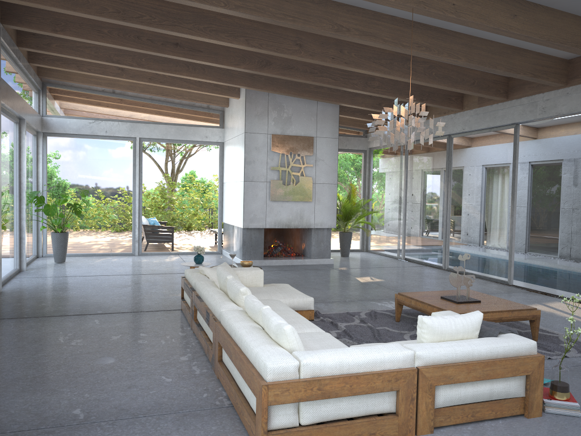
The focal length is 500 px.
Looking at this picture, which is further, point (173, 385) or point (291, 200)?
point (291, 200)

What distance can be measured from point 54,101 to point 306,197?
19.1 ft

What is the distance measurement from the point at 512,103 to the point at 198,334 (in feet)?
21.3

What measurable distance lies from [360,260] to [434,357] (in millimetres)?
8443

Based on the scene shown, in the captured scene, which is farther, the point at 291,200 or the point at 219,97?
the point at 219,97

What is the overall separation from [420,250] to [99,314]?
7324 millimetres

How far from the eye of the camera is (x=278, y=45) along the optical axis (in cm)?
712

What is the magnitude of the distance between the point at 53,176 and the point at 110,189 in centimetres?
121

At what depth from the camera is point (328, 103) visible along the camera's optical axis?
1058 centimetres

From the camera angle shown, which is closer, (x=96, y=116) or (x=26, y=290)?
(x=26, y=290)

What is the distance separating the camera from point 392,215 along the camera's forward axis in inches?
478

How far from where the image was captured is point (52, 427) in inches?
122

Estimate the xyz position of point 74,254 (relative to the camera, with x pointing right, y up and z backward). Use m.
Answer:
(-4.76, -0.79, -11.08)

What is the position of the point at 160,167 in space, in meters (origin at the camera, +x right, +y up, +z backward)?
(-3.00, 1.16, -11.63)

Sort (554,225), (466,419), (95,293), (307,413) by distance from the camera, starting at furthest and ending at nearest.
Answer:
(554,225) > (95,293) > (466,419) > (307,413)

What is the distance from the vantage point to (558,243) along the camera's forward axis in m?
12.7

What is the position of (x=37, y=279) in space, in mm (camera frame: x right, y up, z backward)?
(-4093, -995, -8130)

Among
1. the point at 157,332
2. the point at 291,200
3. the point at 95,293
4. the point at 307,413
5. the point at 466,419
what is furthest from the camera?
the point at 291,200

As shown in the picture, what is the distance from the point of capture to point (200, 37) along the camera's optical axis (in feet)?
22.2

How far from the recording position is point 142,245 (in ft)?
38.0

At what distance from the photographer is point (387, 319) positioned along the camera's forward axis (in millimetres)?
5932

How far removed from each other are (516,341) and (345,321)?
264 centimetres

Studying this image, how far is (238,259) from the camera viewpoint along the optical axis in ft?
34.4
